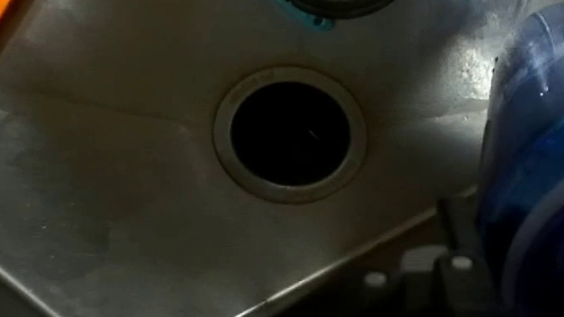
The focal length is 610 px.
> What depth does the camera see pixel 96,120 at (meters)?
0.470
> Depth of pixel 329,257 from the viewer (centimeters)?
51.4
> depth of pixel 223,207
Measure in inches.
19.7
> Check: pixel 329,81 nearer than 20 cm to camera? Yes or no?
No.
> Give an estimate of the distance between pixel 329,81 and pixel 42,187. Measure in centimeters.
23.5
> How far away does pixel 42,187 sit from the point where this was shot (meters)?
0.498
